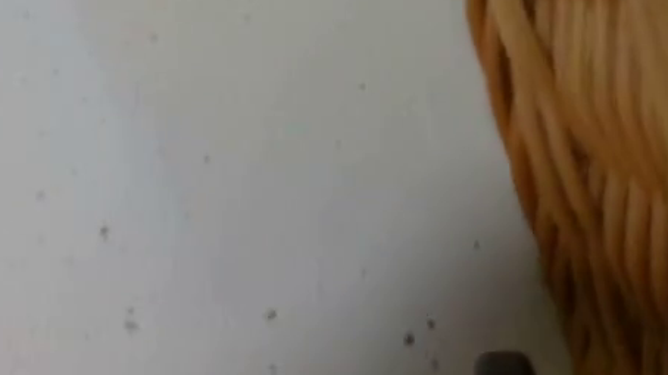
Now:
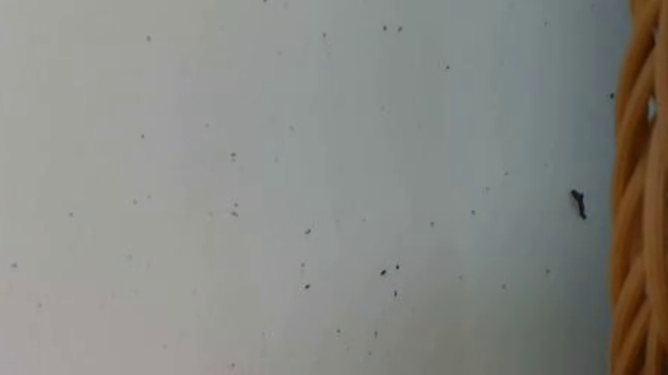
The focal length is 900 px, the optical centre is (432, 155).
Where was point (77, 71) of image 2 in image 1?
out of view
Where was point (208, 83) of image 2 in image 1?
[23, 119]
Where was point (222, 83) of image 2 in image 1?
[52, 113]
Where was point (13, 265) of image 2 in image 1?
out of view
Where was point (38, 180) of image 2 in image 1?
out of view
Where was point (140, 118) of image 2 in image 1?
out of view
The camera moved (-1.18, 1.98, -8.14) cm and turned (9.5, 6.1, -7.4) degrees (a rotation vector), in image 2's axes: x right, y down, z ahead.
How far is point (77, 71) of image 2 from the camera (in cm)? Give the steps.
In image 1: out of view, so can't triangulate
Estimated depth ≈ 16.1 cm
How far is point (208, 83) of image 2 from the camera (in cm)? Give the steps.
In image 1: (23, 119)
Lens distortion: small
Without the rotation = (23, 119) rotated by (-9.5, -6.1, 7.4) degrees = (-101, 209)
Disparity in x = -101 − 208 = -309 px
Pixels from centre = -101 − 432 = -533 px
Depth = (focal length × move right − pixels from centre × move ahead) / disparity = (900 × (-1.18) − (-533) × (-8.14)) / (-309) = (-1062 − 4338.62) / (-309) = -5400.62 / (-309) = 17.5 cm
